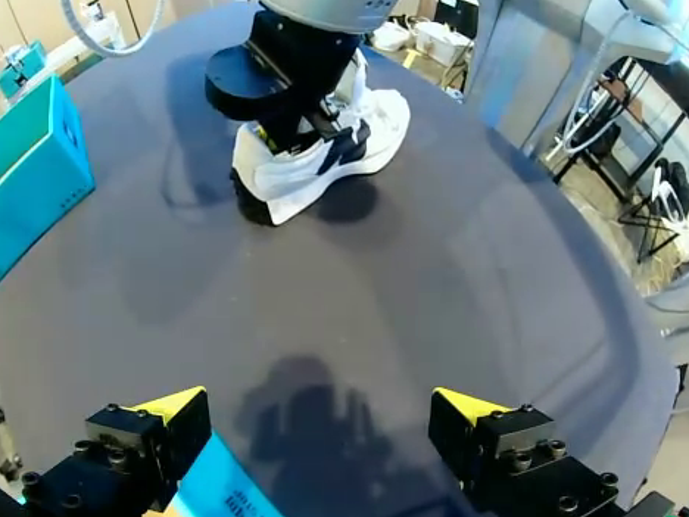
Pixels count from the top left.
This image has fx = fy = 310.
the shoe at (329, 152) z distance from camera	0.34 m
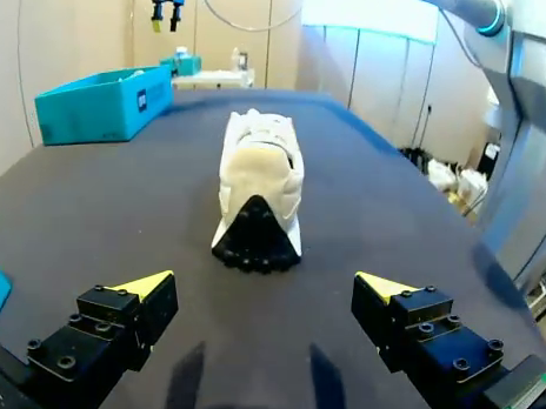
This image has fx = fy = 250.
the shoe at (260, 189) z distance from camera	0.20 m
